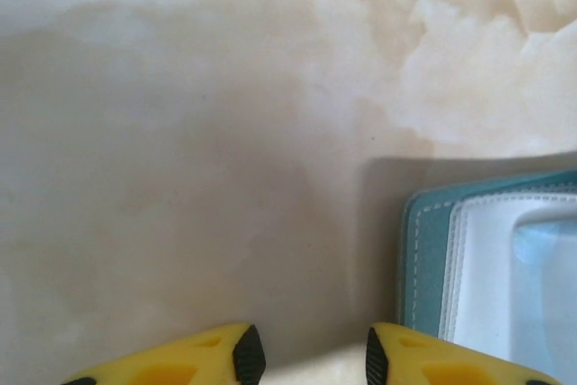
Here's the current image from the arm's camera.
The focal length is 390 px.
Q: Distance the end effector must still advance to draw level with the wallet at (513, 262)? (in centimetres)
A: 1.1 centimetres
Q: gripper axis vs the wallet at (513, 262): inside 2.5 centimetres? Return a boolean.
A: False
